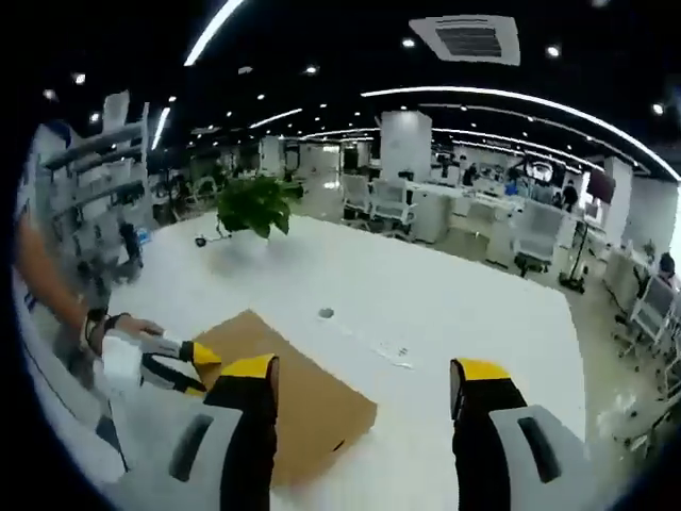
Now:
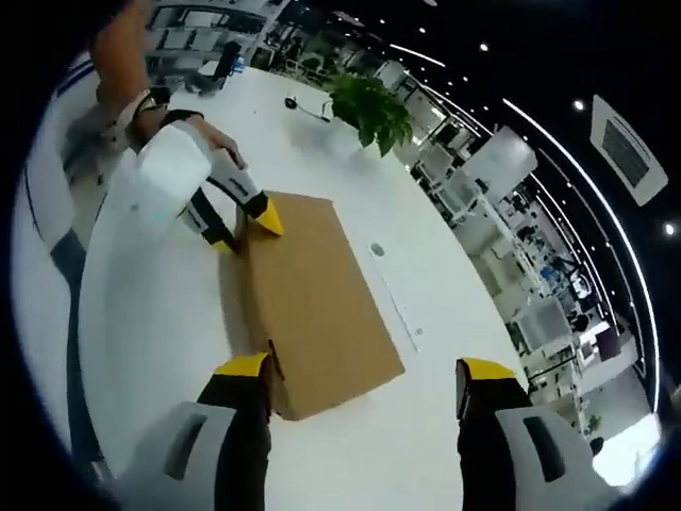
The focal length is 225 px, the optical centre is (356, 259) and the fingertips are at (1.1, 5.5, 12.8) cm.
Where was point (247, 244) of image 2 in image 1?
[203, 380]
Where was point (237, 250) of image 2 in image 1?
[204, 388]
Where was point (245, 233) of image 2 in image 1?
[199, 374]
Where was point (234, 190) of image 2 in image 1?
[167, 352]
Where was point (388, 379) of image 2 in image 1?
[372, 418]
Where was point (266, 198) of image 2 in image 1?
[192, 344]
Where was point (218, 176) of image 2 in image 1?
[151, 349]
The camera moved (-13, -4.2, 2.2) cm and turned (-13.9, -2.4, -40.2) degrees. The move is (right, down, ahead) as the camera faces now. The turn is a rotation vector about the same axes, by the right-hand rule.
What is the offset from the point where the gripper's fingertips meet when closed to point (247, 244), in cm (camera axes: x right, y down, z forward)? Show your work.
Match in image 1: (203, 380)
Lens distortion: too large to triangulate
Depth ≈ 23.5 cm
Right of the camera ≈ -12.5 cm
Down from the camera ≈ -1.7 cm
Offset = (right, down, depth) − fingertips = (-12.5, -1.7, 23.5) − (1.1, 5.5, 12.8) = (-13.6, -7.2, 10.7) cm
If I closed now, would that point be between the fingertips? no
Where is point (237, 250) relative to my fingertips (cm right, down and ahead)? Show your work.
Match in image 1: (204, 388)
Lens distortion: too large to triangulate
Depth ≈ 26.2 cm
Right of the camera ≈ -15.4 cm
Down from the camera ≈ -1.1 cm
Offset = (right, down, depth) − fingertips = (-15.4, -1.1, 26.2) − (1.1, 5.5, 12.8) = (-16.5, -6.6, 13.4) cm
If I closed now, would that point be between the fingertips? no
